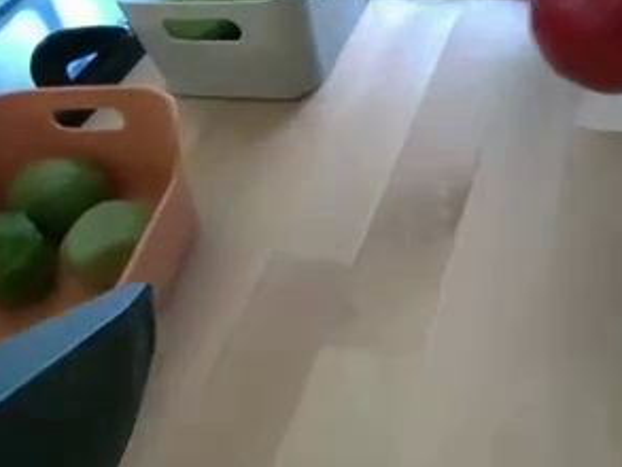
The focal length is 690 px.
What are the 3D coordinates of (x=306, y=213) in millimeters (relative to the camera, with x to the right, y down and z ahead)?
(-2, -12, 388)

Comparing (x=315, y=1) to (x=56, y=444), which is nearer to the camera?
(x=56, y=444)

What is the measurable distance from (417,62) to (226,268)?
199 mm

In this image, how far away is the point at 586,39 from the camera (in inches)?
10.00

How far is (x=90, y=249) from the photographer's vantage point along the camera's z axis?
351mm

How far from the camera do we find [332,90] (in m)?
0.460

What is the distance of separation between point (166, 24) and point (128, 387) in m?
0.384

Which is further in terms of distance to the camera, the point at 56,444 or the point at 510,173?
the point at 510,173

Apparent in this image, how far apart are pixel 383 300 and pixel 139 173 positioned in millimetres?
164

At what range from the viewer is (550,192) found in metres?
0.359

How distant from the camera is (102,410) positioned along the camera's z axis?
0.090 meters

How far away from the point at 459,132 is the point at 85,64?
293mm

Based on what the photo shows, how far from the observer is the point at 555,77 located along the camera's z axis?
1.376 feet

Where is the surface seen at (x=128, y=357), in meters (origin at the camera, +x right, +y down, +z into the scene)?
(-0.025, 0.017, 0.096)

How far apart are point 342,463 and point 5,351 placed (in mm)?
226

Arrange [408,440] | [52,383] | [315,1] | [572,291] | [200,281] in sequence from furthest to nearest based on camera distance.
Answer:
[315,1], [200,281], [572,291], [408,440], [52,383]

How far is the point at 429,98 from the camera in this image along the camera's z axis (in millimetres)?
433

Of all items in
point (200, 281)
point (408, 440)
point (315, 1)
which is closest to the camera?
point (408, 440)

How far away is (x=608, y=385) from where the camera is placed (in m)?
0.282

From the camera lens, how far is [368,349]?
1.050 ft

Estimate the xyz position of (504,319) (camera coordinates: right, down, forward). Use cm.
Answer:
(8.9, 3.9, 31.4)

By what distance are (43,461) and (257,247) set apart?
30.3cm

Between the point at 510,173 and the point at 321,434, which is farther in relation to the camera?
the point at 510,173
